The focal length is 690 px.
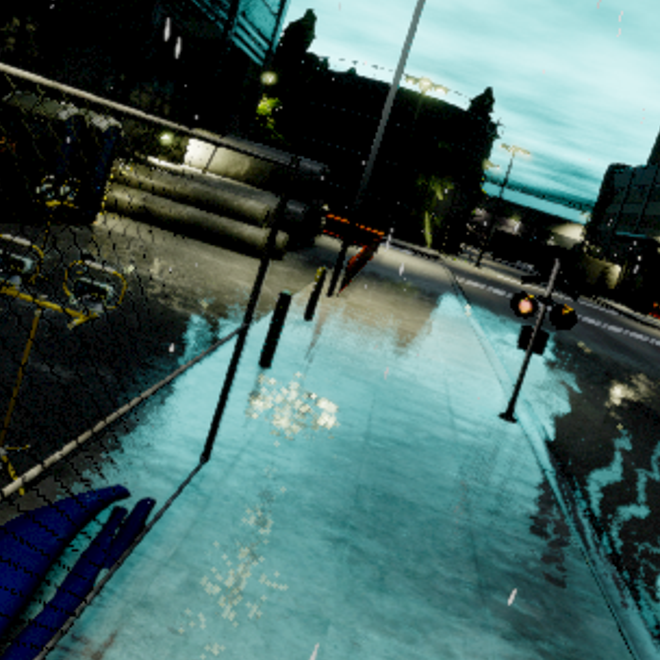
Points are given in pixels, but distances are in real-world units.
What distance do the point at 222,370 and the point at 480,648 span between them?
5.51m

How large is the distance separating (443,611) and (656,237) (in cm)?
6421

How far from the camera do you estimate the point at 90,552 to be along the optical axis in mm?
5153

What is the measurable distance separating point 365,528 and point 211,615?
7.02ft

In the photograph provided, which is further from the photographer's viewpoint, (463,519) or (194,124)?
(194,124)

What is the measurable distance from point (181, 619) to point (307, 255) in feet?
77.8

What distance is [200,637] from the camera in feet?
15.6

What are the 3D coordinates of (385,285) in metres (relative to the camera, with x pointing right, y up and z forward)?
(2.05, 1.74, 24.94)

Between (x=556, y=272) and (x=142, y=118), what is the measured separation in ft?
32.5

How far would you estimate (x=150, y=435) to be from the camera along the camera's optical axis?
7336mm

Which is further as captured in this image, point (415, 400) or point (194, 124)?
point (194, 124)

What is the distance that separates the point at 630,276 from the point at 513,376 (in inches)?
2350

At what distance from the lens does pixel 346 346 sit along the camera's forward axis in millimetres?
13786

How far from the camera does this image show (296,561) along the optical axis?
5927 millimetres

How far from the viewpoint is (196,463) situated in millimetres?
7044

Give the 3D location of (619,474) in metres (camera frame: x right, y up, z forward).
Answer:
(4.91, -2.34, 11.99)

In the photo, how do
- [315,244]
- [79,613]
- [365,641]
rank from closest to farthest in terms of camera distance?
[79,613], [365,641], [315,244]

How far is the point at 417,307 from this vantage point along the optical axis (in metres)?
22.1

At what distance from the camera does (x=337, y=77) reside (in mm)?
56615

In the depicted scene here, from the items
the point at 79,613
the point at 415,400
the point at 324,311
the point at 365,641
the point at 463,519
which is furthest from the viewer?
the point at 324,311

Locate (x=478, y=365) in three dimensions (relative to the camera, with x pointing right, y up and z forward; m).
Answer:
(3.41, -0.71, 15.90)

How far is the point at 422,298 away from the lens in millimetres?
24530

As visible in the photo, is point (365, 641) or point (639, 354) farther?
point (639, 354)
